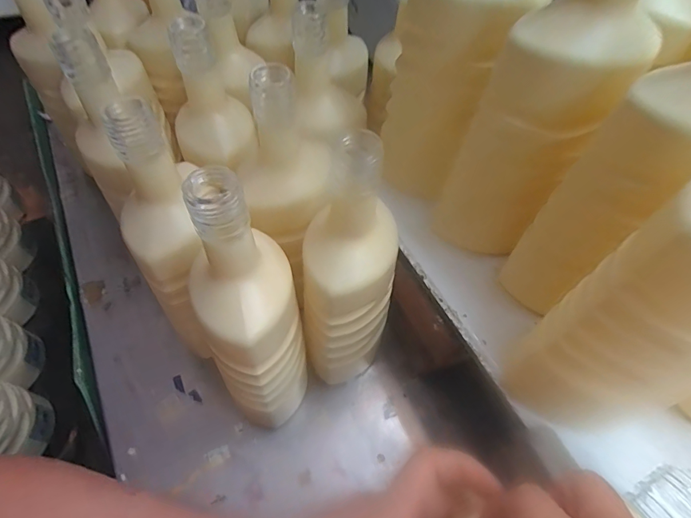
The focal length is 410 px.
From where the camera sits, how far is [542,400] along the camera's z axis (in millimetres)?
271

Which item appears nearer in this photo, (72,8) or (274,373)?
(274,373)

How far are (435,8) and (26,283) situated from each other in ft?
2.489

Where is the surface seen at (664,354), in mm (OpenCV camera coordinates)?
(150, 45, 192)

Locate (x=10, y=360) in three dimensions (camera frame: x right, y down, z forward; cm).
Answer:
(-47.4, 14.4, 58.9)

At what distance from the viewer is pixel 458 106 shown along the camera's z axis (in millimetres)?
313

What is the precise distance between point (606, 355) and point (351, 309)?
15.8 centimetres

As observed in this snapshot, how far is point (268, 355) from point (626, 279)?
209 millimetres

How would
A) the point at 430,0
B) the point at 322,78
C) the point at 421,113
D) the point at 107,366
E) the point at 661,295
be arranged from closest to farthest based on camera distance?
the point at 661,295
the point at 430,0
the point at 421,113
the point at 322,78
the point at 107,366

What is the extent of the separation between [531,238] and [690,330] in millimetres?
131

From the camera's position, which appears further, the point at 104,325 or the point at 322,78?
the point at 104,325

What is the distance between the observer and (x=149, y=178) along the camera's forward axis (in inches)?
10.83

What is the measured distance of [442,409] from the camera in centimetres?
39.5

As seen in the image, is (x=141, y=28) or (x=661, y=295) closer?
(x=661, y=295)

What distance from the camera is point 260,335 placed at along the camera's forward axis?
258 mm

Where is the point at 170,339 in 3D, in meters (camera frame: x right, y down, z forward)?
(-0.182, 0.084, 0.429)

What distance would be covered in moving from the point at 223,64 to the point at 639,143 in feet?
1.127

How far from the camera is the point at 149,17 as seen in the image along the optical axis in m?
0.444

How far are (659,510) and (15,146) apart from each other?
1646 mm

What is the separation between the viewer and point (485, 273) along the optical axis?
33.6 cm

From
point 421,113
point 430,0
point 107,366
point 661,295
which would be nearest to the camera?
point 661,295

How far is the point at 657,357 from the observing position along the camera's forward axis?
0.196 meters

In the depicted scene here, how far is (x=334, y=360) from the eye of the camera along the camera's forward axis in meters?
0.361
